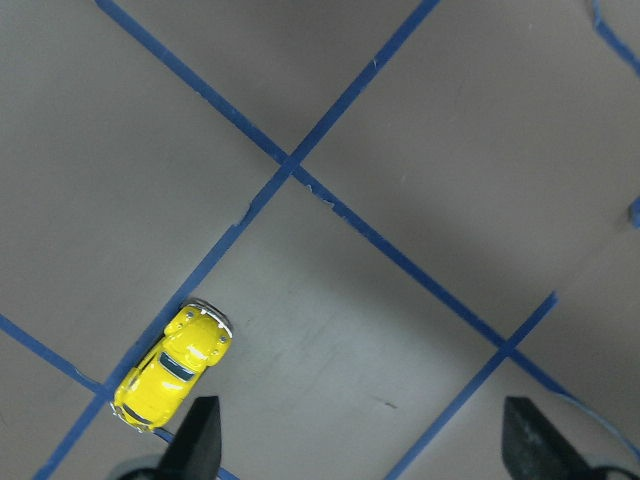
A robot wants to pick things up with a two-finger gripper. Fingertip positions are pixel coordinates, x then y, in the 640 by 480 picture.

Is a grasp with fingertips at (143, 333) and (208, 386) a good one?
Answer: Yes

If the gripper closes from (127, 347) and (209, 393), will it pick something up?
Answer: Yes

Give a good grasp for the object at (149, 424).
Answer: [[137, 343], [202, 391]]

